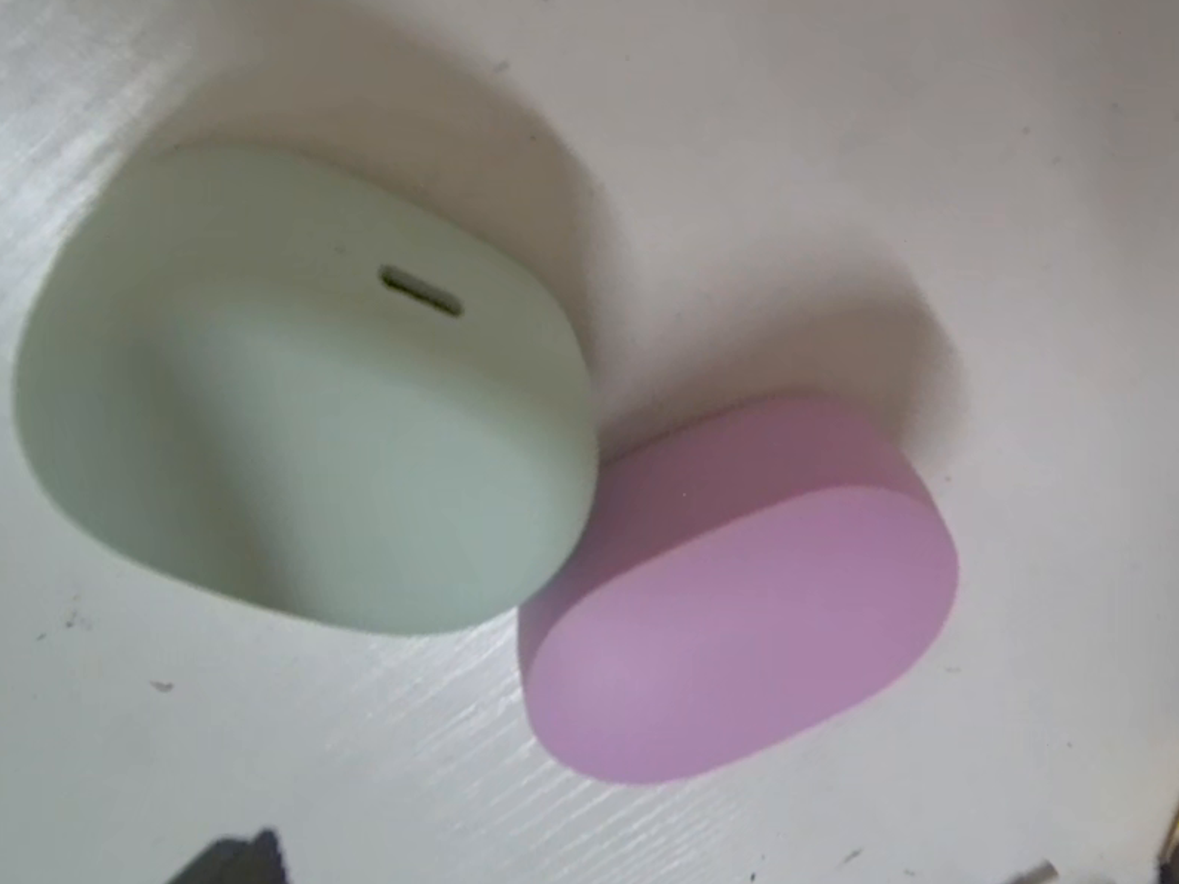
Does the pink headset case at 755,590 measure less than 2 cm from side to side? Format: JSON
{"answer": false}

